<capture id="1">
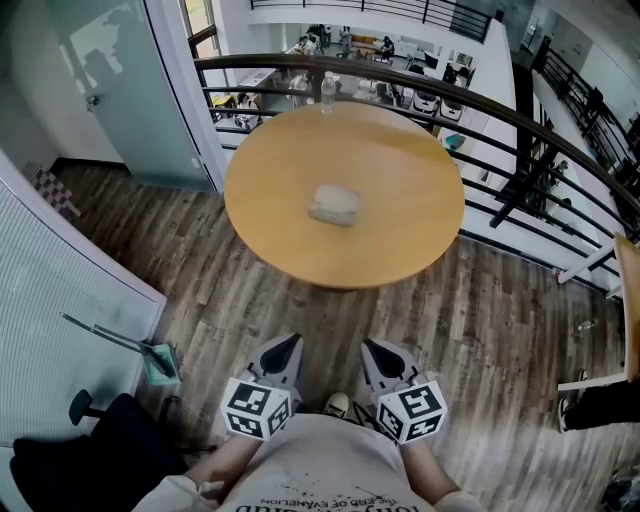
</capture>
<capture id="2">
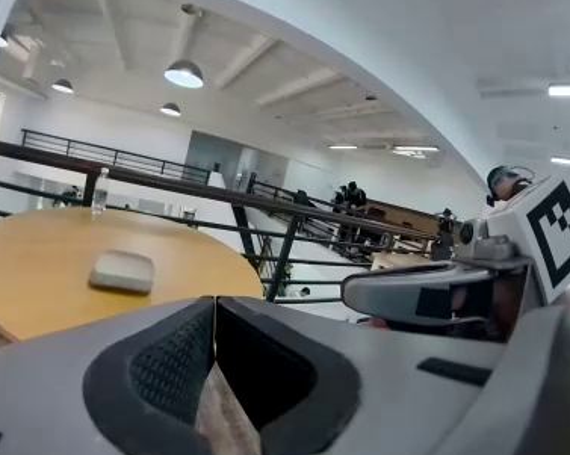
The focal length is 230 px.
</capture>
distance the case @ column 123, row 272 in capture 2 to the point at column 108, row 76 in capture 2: 9.0 meters
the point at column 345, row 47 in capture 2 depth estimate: 1.7 meters
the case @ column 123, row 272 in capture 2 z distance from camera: 0.5 meters
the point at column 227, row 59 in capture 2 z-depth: 5.2 meters
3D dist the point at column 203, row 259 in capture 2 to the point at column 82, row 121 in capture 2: 8.9 meters
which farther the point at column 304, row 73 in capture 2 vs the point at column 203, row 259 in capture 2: the point at column 304, row 73 in capture 2
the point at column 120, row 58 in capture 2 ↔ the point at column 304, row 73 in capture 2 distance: 5.6 meters
